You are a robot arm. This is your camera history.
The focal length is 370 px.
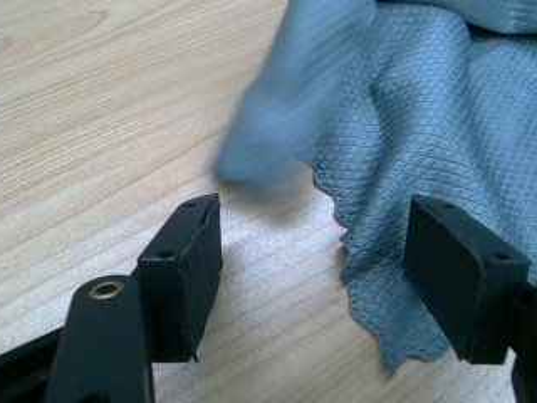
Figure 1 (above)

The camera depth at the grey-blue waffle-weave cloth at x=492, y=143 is 12.9 cm.
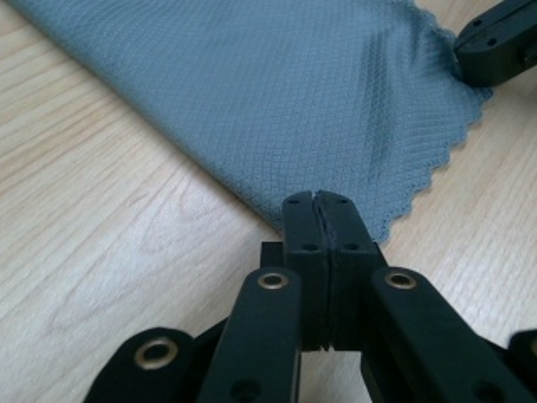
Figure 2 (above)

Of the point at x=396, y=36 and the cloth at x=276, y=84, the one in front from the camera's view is the cloth at x=276, y=84.
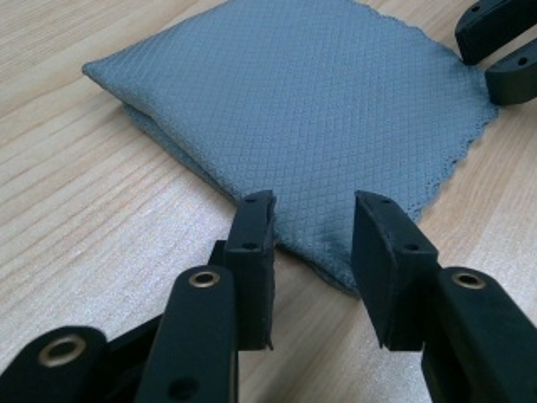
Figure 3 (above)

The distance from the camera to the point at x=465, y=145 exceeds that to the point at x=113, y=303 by 3.4 cm.
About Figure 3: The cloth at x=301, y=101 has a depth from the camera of 14.3 cm.
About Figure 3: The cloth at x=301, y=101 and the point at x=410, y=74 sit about 5.2 cm from each other.
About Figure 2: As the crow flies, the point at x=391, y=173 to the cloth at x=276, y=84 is 5.3 cm.
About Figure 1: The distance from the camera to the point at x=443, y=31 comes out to 14.0 cm.
